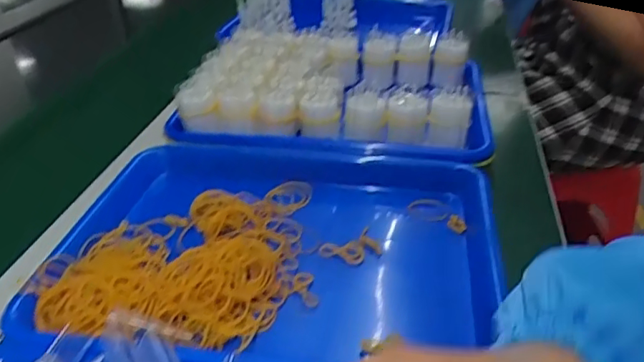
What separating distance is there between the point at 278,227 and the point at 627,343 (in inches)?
11.31

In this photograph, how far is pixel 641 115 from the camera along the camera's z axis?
93.7 cm

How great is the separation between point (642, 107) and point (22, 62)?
237.0cm

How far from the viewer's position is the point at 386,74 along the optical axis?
666 mm

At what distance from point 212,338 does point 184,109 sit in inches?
10.18

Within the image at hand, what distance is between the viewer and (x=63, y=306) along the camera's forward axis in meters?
0.367

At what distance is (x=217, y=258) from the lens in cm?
39.1

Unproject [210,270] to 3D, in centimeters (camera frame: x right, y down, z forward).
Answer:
(-7.9, 6.3, 38.5)

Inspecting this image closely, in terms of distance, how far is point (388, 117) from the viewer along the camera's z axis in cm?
51.7

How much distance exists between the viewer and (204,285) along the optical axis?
0.379 m

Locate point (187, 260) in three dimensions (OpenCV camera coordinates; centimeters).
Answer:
(-10.0, 5.9, 40.6)

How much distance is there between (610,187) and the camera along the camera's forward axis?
3.709ft

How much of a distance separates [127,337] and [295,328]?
10.8 cm

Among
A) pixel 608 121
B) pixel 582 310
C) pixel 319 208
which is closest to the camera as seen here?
pixel 582 310

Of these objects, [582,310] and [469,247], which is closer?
[582,310]

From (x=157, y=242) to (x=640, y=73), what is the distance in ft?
3.034

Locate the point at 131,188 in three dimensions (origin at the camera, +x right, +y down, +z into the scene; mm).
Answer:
(-177, 7, 507)

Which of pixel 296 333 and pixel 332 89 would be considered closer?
pixel 296 333

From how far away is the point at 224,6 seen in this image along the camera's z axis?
32.80 inches

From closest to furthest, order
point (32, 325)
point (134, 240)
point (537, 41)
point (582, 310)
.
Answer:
point (582, 310), point (32, 325), point (134, 240), point (537, 41)

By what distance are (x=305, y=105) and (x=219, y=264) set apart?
201 mm

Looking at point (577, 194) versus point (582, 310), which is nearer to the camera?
point (582, 310)

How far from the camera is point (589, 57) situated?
3.348 ft
